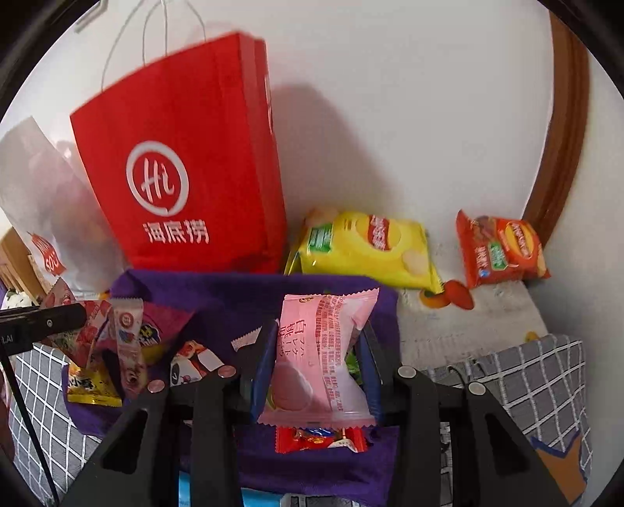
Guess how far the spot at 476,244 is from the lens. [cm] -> 28.9 centimetres
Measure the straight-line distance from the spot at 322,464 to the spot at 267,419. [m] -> 0.110 metres
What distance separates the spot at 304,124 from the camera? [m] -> 0.269 metres
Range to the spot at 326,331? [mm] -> 98 millimetres
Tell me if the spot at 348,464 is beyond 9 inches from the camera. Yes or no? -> no
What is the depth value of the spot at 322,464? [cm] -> 14.1 centimetres
